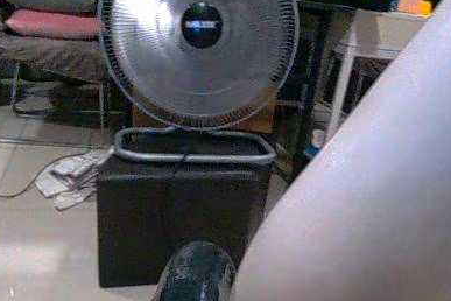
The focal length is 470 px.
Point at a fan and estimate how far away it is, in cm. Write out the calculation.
Position in the image: (201, 20)
Opposite edges: (104, 54), (294, 54)
Apparent size = 294 - 104 = 190 px
Actual size: about 40.5 cm
Distance = focal length * actual size / apparent size = 470 * 40.5 / 190 = 100.2 cm
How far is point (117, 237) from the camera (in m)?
1.031
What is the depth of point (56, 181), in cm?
146.9
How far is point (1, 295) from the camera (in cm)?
102.1
